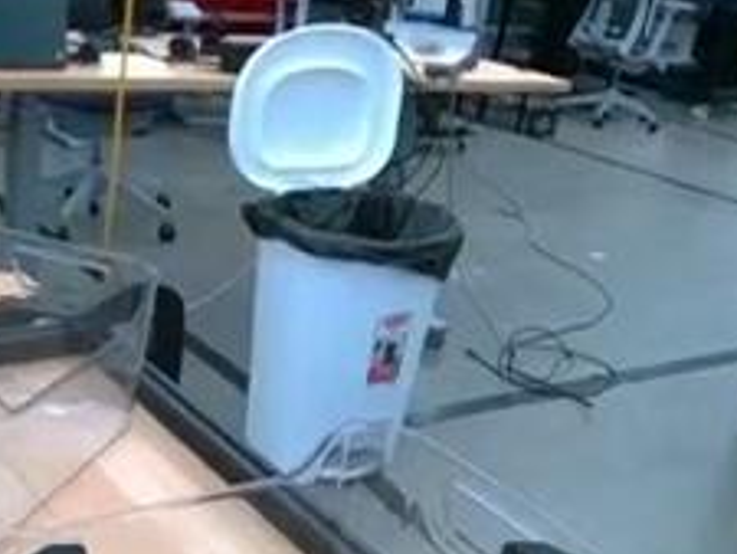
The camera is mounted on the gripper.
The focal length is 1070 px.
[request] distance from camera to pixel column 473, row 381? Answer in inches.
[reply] ~120 inches
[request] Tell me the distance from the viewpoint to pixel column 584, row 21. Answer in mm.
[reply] ~6106 millimeters
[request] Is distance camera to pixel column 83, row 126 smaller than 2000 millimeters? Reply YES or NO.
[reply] NO
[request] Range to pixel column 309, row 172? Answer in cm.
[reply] ~241 centimeters
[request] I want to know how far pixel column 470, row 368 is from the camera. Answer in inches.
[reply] ~122 inches
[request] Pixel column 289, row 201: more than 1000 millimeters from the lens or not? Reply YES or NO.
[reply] YES
